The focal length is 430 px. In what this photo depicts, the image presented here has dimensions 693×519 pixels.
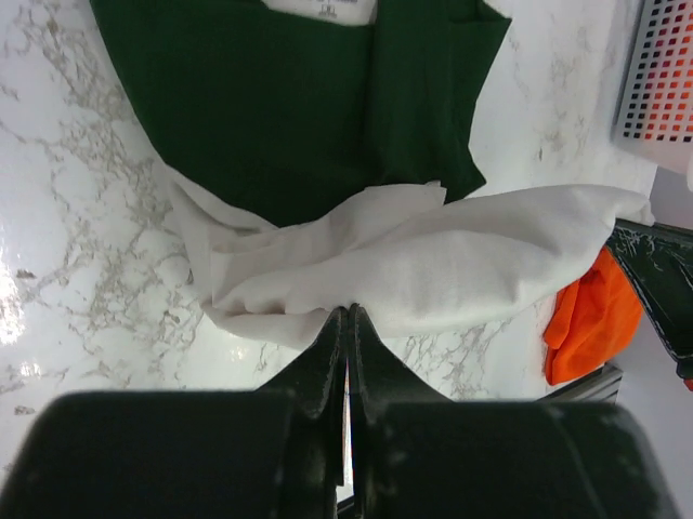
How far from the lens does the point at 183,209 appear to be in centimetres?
26.6

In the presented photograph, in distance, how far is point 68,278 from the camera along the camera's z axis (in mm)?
254

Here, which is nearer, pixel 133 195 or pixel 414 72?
pixel 133 195

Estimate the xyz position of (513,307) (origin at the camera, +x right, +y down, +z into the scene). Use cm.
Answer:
(7.2, 2.1, 19.1)

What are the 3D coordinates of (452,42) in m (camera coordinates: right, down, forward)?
(0.078, -0.172, 0.332)

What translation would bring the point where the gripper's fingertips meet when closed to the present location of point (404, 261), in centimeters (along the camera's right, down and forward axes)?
(2.3, -1.9, 2.9)

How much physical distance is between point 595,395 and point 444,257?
70.6 centimetres

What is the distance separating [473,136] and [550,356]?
0.361 metres

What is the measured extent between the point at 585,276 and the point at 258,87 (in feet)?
1.532

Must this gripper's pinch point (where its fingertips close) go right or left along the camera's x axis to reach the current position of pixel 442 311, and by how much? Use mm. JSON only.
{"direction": "right", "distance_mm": 39}

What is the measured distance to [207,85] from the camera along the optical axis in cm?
24.8

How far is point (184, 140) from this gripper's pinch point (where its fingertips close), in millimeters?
165

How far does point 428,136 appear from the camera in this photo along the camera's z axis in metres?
0.335

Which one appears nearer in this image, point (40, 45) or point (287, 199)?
point (40, 45)

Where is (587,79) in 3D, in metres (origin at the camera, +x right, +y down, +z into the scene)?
(0.255, -0.198, 0.456)

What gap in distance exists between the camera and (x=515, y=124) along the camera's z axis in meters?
0.418

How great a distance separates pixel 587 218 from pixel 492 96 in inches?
8.62

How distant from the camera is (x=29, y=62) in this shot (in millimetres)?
215

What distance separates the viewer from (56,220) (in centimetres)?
24.1

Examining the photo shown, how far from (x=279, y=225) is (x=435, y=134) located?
14.6cm

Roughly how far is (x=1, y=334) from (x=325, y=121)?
239mm

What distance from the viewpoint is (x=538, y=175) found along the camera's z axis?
0.461 meters

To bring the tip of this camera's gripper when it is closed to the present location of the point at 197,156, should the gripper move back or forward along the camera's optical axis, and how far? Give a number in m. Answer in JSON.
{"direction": "forward", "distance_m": 0.105}

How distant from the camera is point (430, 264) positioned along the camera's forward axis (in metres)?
0.181

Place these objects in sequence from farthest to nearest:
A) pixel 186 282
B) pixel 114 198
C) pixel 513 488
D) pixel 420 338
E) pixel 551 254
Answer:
1. pixel 420 338
2. pixel 186 282
3. pixel 114 198
4. pixel 551 254
5. pixel 513 488

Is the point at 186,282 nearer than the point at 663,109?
Yes

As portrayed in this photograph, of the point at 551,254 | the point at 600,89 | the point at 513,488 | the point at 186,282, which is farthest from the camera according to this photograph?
the point at 600,89
